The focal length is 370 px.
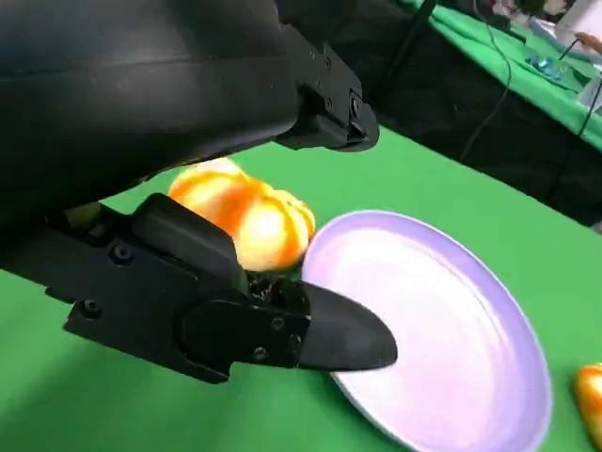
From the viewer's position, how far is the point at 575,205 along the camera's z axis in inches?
32.92

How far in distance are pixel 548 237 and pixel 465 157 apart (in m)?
0.41

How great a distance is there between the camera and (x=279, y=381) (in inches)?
8.50

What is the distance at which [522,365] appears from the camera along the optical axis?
276mm

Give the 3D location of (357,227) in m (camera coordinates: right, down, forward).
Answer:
(0.045, 0.000, 0.322)

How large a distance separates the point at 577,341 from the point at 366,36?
27.81 inches

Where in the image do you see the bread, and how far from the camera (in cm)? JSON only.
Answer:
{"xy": [247, 214], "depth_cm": 23.4}

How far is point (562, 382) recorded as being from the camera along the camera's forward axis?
0.30 meters

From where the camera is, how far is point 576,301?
0.40 metres

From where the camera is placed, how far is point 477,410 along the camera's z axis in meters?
0.25

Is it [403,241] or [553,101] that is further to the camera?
[553,101]

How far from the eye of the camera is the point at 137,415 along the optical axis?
17.7cm

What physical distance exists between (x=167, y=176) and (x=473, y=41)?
0.76m

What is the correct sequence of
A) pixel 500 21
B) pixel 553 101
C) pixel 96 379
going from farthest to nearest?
1. pixel 500 21
2. pixel 553 101
3. pixel 96 379

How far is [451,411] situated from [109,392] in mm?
204

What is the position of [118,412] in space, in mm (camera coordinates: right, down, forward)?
(-90, 89, 175)

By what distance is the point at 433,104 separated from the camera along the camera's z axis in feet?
2.69

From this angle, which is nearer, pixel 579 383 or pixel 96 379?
pixel 96 379
